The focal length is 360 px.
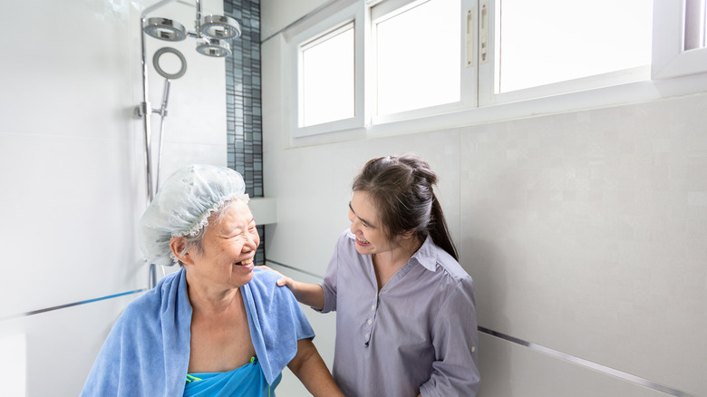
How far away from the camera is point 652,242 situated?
32.4 inches

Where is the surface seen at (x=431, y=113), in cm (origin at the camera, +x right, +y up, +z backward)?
(29, 31, -134)

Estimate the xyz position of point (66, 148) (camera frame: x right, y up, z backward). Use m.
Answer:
(-1.21, 0.21, -1.54)

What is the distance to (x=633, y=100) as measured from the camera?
0.85 metres

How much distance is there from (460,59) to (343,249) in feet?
2.56

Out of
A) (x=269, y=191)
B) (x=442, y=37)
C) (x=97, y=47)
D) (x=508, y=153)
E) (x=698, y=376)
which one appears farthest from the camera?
(x=269, y=191)

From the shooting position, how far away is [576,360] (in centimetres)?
95

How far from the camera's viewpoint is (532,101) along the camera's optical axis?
1030 mm

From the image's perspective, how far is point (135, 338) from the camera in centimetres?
92

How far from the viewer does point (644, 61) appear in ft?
2.97

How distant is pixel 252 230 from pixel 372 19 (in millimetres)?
1102

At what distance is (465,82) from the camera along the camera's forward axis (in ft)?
4.01

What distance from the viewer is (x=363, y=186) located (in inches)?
40.5

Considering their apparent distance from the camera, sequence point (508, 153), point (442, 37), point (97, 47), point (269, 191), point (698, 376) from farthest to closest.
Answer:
point (269, 191) > point (97, 47) > point (442, 37) > point (508, 153) > point (698, 376)

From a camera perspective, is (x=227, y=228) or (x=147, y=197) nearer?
(x=227, y=228)

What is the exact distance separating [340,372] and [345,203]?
2.41 feet

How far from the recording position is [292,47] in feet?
6.57

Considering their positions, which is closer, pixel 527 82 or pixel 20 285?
pixel 527 82

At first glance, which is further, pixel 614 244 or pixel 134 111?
pixel 134 111

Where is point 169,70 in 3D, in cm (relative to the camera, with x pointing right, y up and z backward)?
(-90, 63, -179)

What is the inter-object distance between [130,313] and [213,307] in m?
0.20

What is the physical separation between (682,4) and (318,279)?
1.61 metres

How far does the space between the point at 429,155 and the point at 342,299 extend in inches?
22.6
